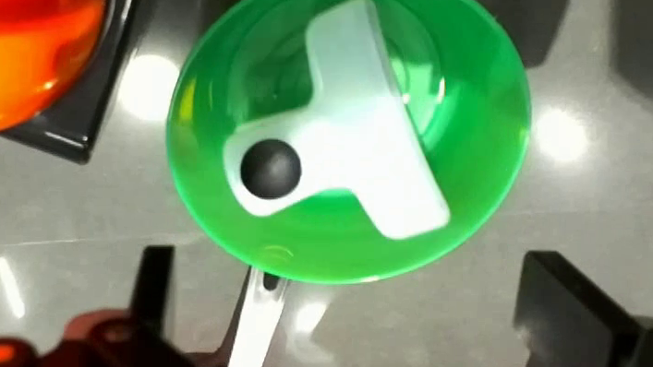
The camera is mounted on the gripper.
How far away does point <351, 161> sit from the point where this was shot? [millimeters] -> around 224 millimeters
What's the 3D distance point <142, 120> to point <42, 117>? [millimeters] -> around 86 millimeters
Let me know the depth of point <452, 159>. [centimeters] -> around 25.3 centimeters
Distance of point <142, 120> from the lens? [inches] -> around 10.9 inches
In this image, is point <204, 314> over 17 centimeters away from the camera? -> yes
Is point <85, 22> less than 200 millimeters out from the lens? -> yes
